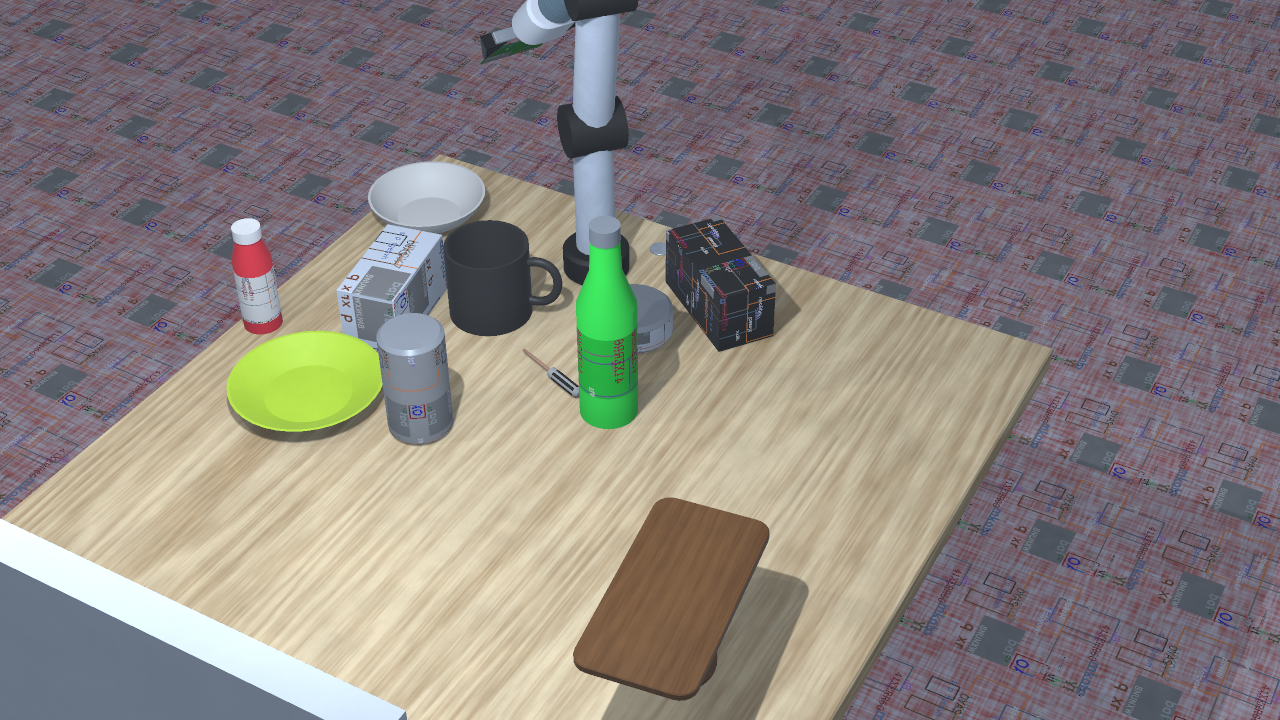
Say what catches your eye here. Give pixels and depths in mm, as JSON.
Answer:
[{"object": "screwdriver", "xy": [558, 377], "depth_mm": 1770}, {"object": "bottle", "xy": [255, 278], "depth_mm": 1801}]

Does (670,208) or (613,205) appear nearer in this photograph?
(613,205)

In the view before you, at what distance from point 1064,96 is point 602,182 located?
1917 millimetres

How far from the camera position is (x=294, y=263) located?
3057 mm

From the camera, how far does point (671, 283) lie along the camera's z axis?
189.8cm

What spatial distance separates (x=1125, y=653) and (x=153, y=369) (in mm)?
1603

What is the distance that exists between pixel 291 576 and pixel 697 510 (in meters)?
0.384

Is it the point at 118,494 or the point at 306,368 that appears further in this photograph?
the point at 306,368

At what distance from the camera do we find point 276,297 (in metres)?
1.836

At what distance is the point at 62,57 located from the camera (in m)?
3.638

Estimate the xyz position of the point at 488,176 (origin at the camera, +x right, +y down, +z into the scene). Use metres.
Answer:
(-0.186, -0.225, 2.085)

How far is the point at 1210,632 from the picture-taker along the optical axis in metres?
2.372

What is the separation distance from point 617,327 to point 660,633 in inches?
14.14

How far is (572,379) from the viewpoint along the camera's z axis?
5.860 feet

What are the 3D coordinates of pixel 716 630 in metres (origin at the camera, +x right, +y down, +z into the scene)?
(0.063, 0.222, 1.397)

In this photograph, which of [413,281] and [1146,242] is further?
[1146,242]

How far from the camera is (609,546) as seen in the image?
1598 mm

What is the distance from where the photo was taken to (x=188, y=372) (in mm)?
1799
